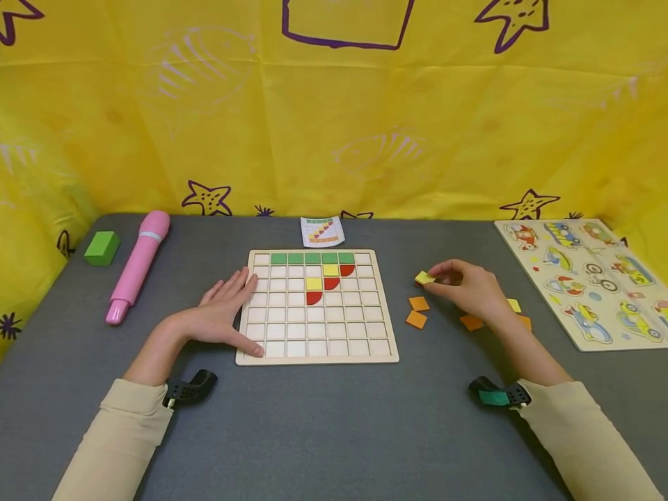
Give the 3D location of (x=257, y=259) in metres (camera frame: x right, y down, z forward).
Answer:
(-0.134, 0.017, 0.555)

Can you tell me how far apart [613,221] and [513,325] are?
468 millimetres

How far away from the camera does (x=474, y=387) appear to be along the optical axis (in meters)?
0.424

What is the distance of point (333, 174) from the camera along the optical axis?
56.2 cm

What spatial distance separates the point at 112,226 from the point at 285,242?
352 mm

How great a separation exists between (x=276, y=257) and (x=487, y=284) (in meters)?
0.328

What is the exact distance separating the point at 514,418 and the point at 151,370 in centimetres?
44.2

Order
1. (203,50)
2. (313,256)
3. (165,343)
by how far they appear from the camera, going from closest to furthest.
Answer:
1. (165,343)
2. (203,50)
3. (313,256)

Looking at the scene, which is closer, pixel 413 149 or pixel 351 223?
pixel 413 149

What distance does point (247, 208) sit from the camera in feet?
2.063

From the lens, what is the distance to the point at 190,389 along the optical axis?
37.0cm

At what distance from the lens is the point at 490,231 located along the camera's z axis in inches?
26.77

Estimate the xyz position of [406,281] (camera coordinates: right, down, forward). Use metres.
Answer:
(0.121, 0.058, 0.552)

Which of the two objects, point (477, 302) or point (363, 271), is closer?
point (477, 302)

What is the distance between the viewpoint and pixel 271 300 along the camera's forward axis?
0.503m

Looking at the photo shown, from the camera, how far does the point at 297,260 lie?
0.564 meters

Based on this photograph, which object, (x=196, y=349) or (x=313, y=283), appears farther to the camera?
(x=313, y=283)

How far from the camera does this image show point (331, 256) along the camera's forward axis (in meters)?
0.576

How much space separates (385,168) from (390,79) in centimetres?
16.1

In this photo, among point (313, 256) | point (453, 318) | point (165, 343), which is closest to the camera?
point (165, 343)

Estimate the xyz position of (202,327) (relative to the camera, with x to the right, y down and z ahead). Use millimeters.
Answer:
(-167, 109, 401)

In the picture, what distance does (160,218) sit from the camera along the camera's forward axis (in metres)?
0.567

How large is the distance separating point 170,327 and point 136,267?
176 mm
